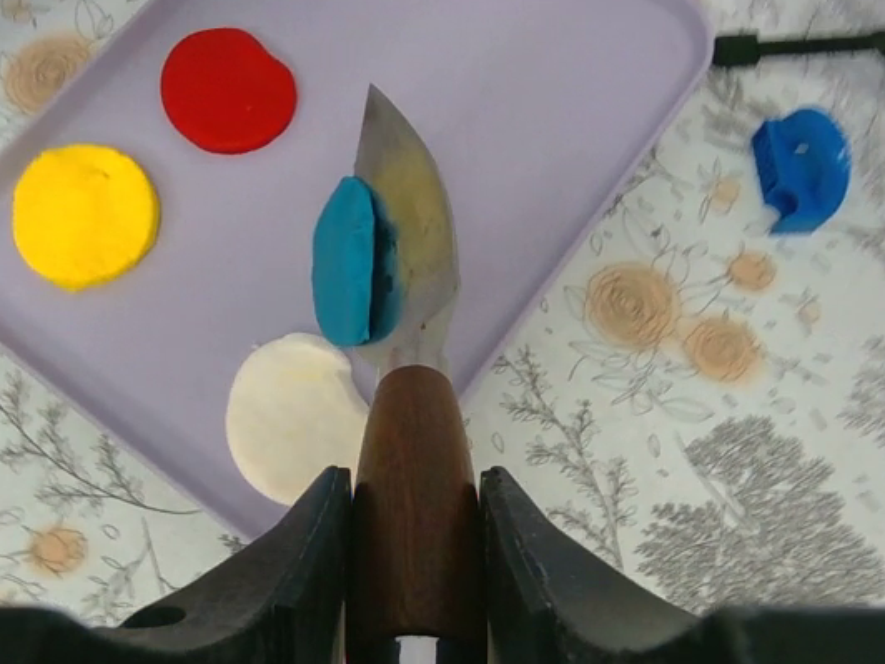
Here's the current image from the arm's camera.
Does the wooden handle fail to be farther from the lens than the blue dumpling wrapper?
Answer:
yes
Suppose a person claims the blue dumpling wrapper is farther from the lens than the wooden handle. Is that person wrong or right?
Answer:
right
